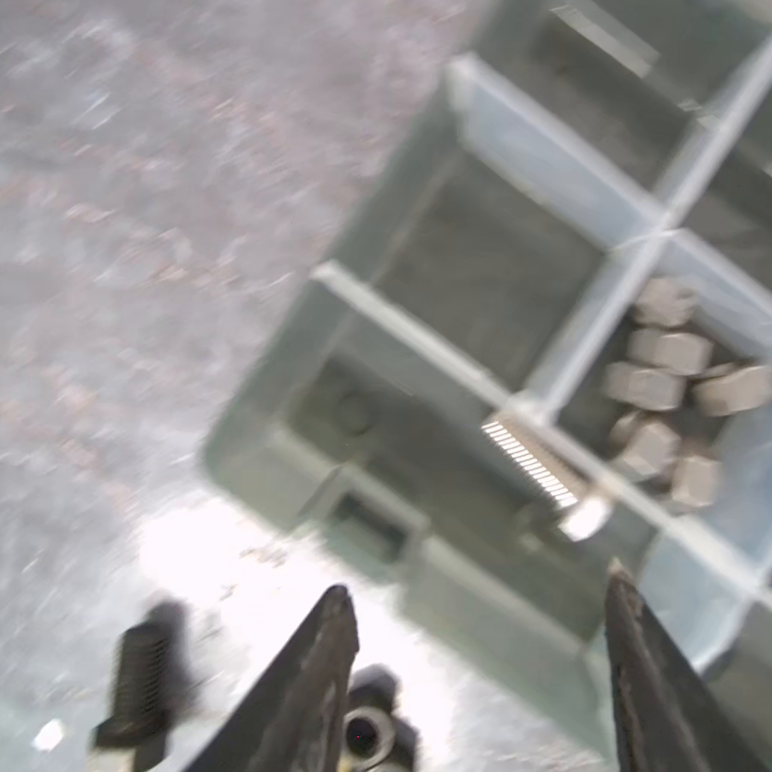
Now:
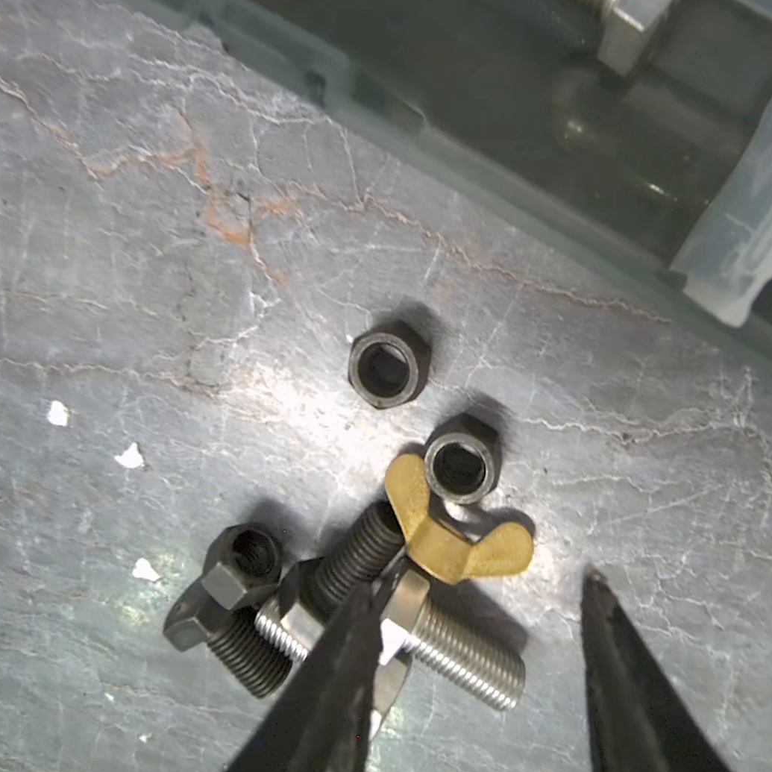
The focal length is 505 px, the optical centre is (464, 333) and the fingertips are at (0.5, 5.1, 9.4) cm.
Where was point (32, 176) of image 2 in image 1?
[82, 526]
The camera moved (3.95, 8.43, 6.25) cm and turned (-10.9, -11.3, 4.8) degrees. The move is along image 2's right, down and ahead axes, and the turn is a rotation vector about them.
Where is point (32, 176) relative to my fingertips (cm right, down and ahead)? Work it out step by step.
Match in image 1: (82, 526)
Lens distortion: small, but non-square pixels can throw off triangulation
Estimated depth ≈ 15.9 cm
Right of the camera ≈ -13.7 cm
Down from the camera ≈ -4.6 cm
Offset = (right, down, depth) - fingertips = (-13.7, -4.6, 15.9) - (0.5, 5.1, 9.4) = (-14.2, -9.7, 6.5) cm
Would the fingertips close on that exact spot? no
